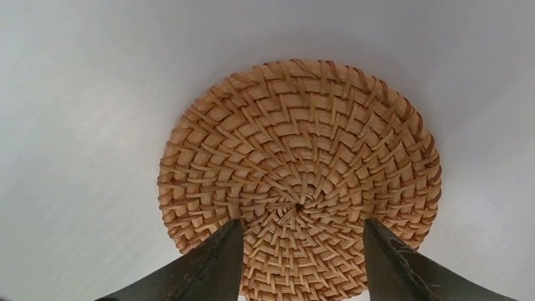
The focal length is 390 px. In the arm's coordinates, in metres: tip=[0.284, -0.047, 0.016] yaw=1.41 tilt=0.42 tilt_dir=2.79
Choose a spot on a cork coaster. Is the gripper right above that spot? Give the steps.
Cork coaster: pixel (301, 155)
Going straight down, the gripper lands at: (303, 224)
Offset right in the picture: about -0.001 m
Offset up in the picture: about 0.029 m
Picture right, in the arm's axes = (cos(yaw), sin(yaw)) = (cos(1.41), sin(1.41)) = (0.160, 0.987)
Picture up, in the arm's axes = (-sin(yaw), cos(yaw)) = (-0.987, 0.160)
Move = offset right * picture right + offset up * picture up = -0.001 * (0.160, 0.987) + 0.029 * (-0.987, 0.160) = (-0.029, 0.004) m
Goal = tip + move = (0.284, -0.047) + (-0.029, 0.004) = (0.255, -0.043) m
Length of the move = sqrt((-0.029)^2 + 0.004^2) = 0.029 m
Lined up (within 0.02 m)? 0.029 >= 0.02, so no
